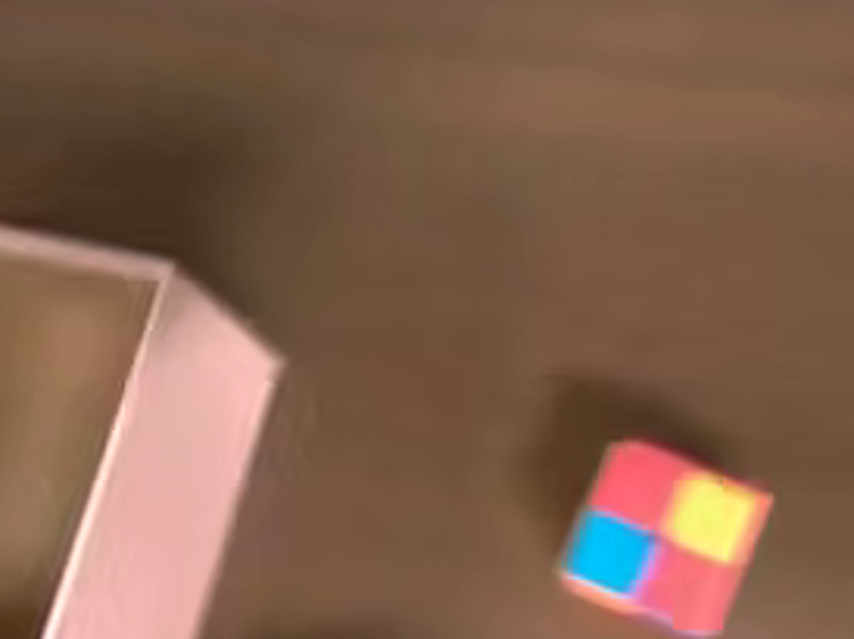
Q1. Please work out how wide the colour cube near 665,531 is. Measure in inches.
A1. It's about 2 inches across.

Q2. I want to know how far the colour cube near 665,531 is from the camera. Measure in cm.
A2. I'd estimate 32 centimetres.

